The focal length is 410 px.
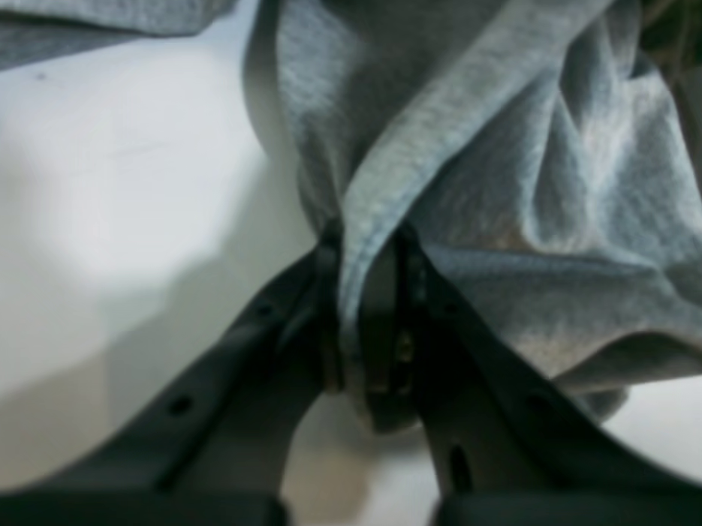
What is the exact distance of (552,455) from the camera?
0.170ft

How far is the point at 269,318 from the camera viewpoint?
3.21 inches

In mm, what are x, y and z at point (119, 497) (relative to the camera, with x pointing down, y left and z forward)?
(24, 24, 42)

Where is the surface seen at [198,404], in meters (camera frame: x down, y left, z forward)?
(0.021, 0.023, 0.061)

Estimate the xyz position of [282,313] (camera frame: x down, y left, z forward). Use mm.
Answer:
(10, 14, 83)

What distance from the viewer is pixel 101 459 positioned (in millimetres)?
53

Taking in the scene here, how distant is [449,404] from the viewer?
0.263 ft

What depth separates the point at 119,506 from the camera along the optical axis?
1.60 inches

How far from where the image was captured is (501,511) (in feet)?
0.128

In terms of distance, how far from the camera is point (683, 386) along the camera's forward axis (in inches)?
5.66

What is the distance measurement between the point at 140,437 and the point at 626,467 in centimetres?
6.4

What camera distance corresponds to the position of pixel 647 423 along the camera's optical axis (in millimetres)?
140

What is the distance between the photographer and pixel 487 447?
65 millimetres
